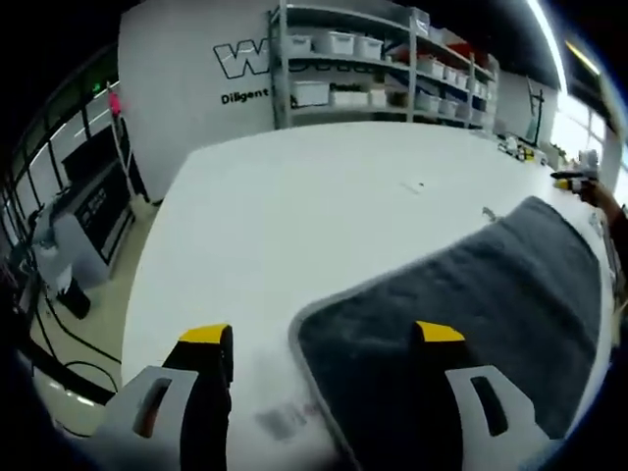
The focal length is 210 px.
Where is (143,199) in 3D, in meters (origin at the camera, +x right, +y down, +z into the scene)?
(-1.965, -0.394, 1.725)

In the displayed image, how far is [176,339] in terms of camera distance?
14.1cm

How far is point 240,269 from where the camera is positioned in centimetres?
20.8

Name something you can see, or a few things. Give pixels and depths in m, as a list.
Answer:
- white table [294,195]: 0.319 m
- dark grey towel [471,324]: 0.135 m

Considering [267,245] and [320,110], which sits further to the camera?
[320,110]

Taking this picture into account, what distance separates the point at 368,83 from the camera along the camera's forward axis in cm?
225.6

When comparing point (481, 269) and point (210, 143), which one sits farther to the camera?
point (210, 143)

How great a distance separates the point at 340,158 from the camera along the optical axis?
44.5 cm

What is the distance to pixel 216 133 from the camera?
194.6 cm

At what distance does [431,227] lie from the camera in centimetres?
24.9

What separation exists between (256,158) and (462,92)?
14.375ft

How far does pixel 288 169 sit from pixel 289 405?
39.0 centimetres

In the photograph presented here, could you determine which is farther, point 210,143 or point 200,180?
point 210,143

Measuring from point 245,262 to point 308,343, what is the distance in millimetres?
115

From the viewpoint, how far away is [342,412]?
0.094 m

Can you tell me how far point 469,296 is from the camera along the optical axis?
0.158 metres

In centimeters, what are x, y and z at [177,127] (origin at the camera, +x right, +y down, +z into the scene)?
(-150.9, -115.5, 164.4)

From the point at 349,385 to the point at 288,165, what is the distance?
40.4cm
